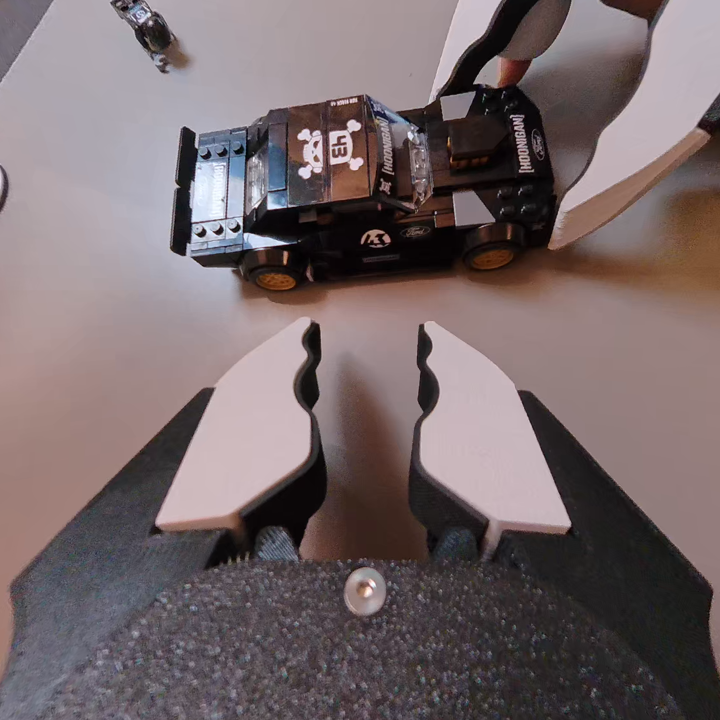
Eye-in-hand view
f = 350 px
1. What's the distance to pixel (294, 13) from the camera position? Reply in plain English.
Maybe 210 mm.
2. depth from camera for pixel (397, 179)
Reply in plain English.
About 137 mm from the camera.
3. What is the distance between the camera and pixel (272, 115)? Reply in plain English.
148 mm, roughly.
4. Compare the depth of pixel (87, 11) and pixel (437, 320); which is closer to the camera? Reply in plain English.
Pixel (437, 320), it seems.
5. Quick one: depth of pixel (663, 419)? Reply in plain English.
Roughly 136 mm from the viewpoint.
